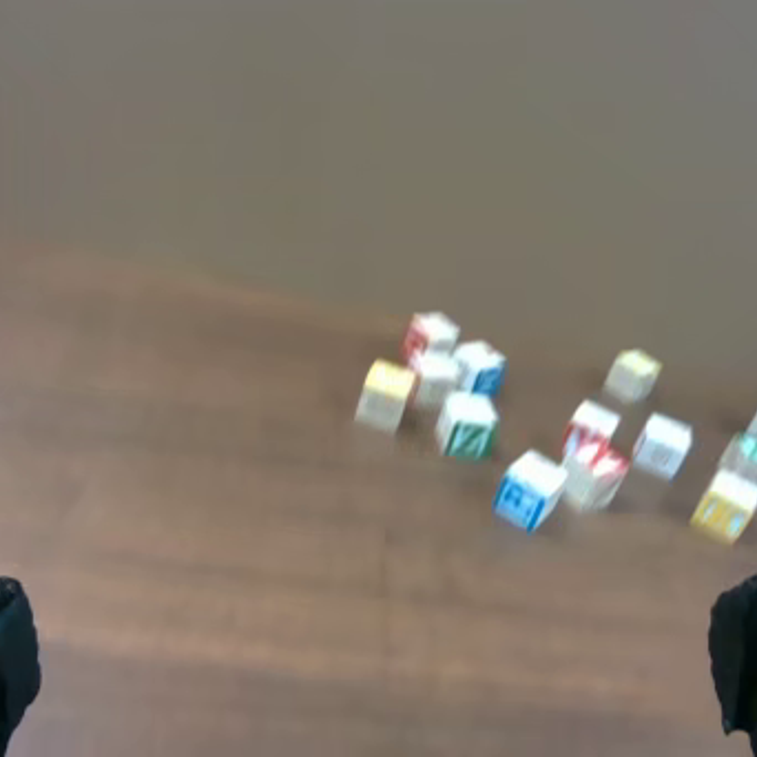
If I put my fingers on the left side of the plain cube located at 530,490, from the camera's view, are they between the plain cube located at 530,490 and the pale wooden cube located at 388,388? -> yes
Setting something down next to the pale wooden cube located at 388,388 but not between the plain cube located at 530,490 and the pale wooden cube located at 388,388, which side of the pale wooden cube located at 388,388 should it go, left or right? -> left
